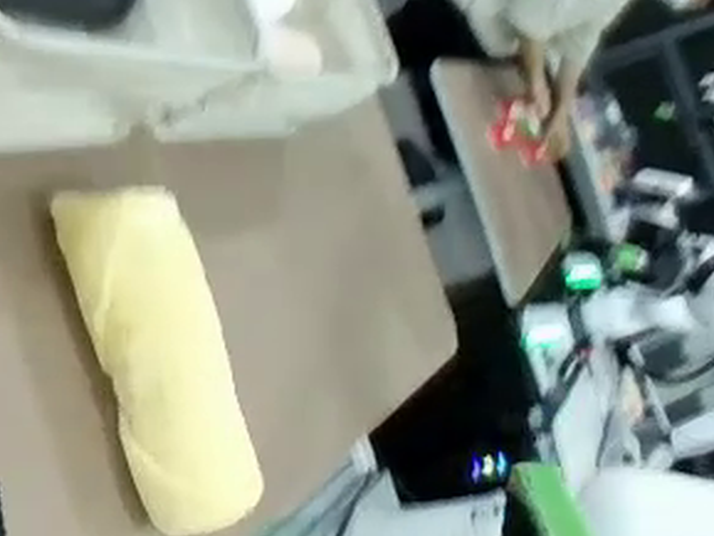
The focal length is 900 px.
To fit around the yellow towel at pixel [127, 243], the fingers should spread 7.2 centimeters.
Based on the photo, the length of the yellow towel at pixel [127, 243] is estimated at 21.1 centimeters.
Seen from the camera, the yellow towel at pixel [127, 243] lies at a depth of 52.5 centimeters.
